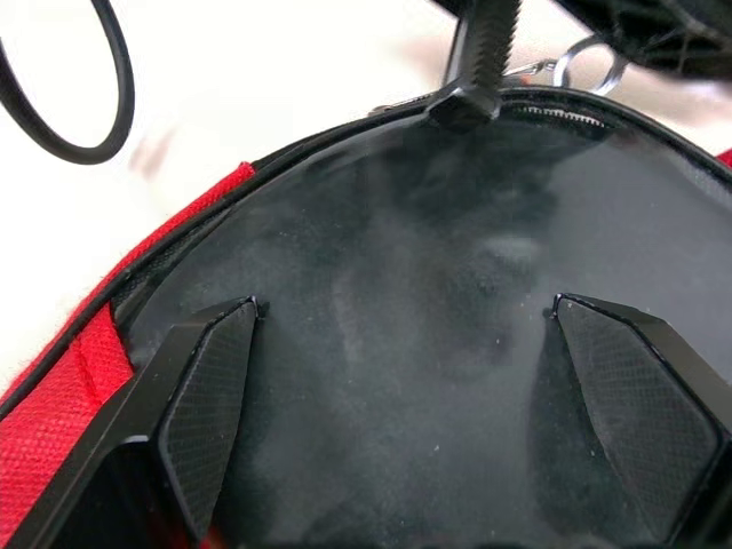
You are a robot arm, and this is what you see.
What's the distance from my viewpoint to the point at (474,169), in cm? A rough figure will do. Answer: 12 cm
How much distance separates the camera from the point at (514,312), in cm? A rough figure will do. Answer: 10 cm
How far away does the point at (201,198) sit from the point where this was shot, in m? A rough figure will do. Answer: 0.11 m
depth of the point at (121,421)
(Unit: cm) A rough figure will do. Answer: 6 cm
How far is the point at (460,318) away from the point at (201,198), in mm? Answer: 67 mm
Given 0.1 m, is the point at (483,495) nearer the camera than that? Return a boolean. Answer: True
